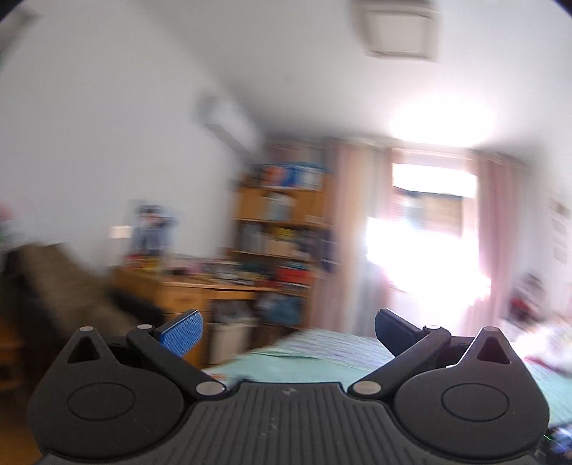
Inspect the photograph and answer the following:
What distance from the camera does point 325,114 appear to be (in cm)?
251.7

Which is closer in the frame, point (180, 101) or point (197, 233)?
point (180, 101)

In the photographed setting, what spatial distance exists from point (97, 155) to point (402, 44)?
2.121m

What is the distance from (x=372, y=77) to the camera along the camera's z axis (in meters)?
1.813

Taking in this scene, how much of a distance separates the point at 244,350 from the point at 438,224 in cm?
276.4

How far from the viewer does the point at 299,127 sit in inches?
112.49

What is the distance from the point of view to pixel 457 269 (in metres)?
2.390

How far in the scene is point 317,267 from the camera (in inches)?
100.66

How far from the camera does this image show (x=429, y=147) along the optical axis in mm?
2599

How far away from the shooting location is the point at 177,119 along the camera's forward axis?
188.5cm

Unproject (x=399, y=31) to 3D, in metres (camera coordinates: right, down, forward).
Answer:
(0.696, -1.366, 1.170)

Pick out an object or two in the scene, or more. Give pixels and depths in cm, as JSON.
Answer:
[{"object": "bookshelf", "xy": [282, 221], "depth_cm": 267.8}]

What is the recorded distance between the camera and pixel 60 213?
112.7cm

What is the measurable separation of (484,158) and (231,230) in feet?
9.890

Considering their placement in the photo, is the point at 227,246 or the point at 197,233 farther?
the point at 227,246

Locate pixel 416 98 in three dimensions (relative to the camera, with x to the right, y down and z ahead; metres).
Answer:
(1.142, -1.326, 1.931)

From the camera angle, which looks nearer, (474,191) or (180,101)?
(180,101)

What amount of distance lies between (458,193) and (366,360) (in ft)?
9.412
